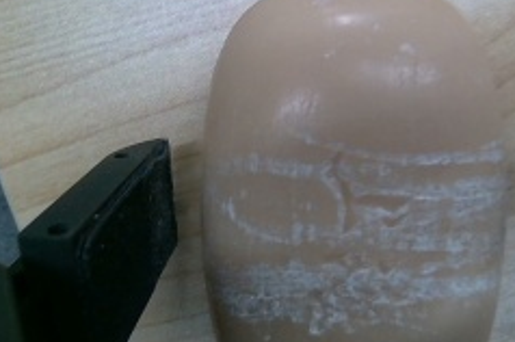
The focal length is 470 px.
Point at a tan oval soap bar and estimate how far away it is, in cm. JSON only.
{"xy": [355, 213], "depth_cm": 7.5}
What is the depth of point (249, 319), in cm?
7.9
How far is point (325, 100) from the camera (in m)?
0.074
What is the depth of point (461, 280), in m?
0.078
